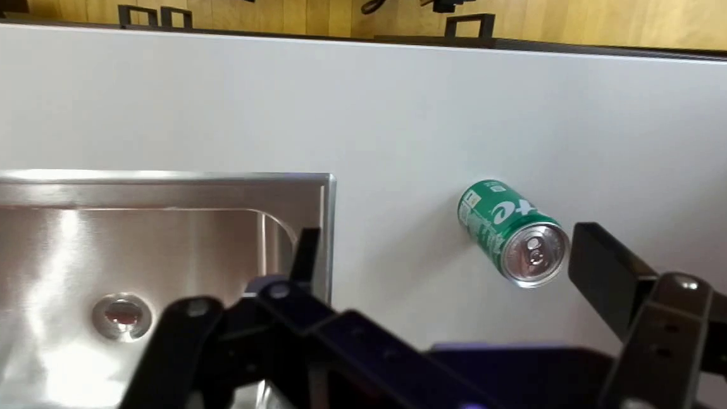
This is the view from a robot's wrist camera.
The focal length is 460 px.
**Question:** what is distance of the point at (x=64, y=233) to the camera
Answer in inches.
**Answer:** 20.2 in.

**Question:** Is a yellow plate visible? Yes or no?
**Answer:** No.

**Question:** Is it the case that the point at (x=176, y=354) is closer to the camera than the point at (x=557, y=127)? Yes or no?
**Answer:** Yes.

